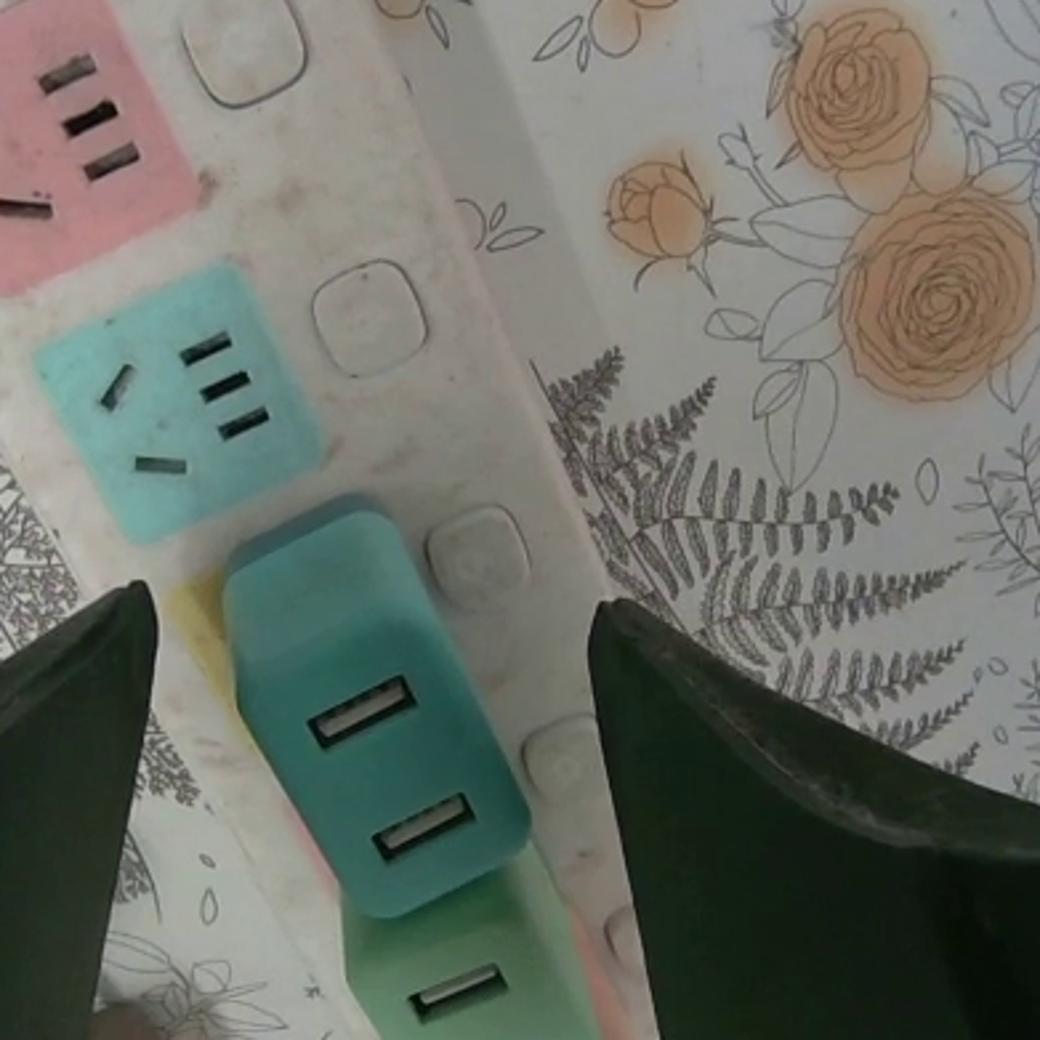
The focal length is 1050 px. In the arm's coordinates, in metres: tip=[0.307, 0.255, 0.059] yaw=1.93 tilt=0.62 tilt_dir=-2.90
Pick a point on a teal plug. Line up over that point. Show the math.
Teal plug: pixel (352, 740)
Spot straight below the gripper: (370, 617)
Error right in the image ~ -0.004 m
Error up in the image ~ -0.004 m
Image right, in the arm's axes = (cos(yaw), sin(yaw)) = (cos(1.93), sin(1.93)) = (-0.352, 0.936)
Image up, in the arm's axes = (-sin(yaw), cos(yaw)) = (-0.936, -0.352)
Move = error right * image right + error up * image up = -0.004 * (-0.352, 0.936) + (-0.004) * (-0.936, -0.352) = (0.005, -0.002) m
New position = tip + move = (0.307, 0.255) + (0.005, -0.002) = (0.312, 0.253) m
Distance to move = sqrt(0.005**2 + (-0.002)**2) = 0.005 m
Lined up before moving (within 0.02 m)? 0.005 < 0.02, so yes
